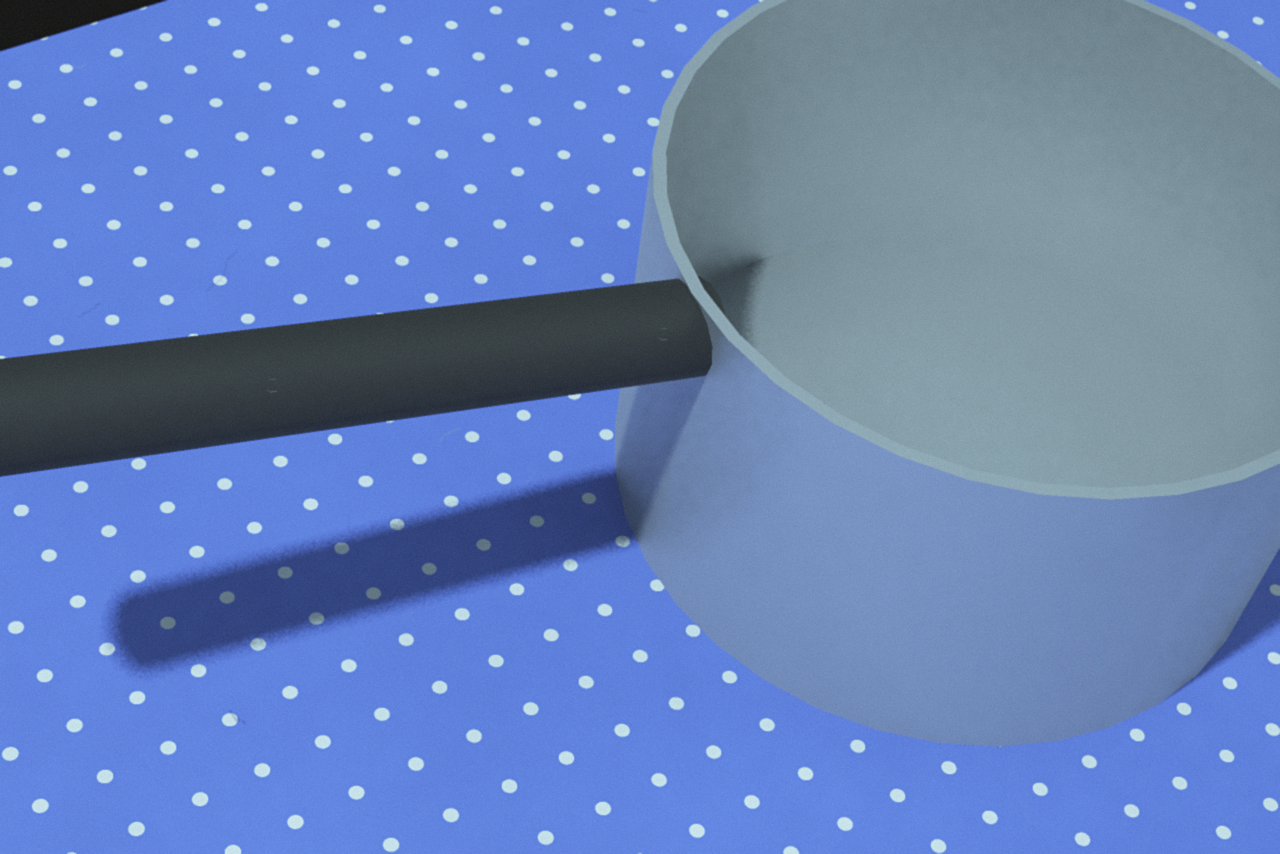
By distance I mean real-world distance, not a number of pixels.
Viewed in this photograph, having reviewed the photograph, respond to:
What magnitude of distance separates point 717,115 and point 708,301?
0.297 feet

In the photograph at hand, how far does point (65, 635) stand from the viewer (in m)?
0.556

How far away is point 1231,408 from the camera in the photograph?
0.633m

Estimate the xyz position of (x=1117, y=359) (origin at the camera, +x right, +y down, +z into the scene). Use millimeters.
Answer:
(127, -18, 649)

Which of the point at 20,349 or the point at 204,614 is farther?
the point at 20,349

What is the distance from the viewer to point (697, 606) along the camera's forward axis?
0.575 metres

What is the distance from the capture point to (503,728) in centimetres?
55.4

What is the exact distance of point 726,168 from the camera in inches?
24.19

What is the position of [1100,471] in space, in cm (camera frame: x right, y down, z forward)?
(11.7, 1.1, 62.2)

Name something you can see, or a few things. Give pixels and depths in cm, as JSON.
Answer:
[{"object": "pot", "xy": [915, 294], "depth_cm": 65.5}]

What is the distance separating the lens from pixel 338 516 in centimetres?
58.8

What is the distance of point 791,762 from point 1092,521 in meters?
0.100

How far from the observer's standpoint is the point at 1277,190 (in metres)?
0.598

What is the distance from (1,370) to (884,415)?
9.98 inches

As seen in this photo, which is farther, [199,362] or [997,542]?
[997,542]

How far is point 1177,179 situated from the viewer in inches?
24.56

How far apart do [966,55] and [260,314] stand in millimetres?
192

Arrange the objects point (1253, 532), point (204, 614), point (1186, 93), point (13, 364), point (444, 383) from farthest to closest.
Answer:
point (1186, 93)
point (204, 614)
point (1253, 532)
point (444, 383)
point (13, 364)
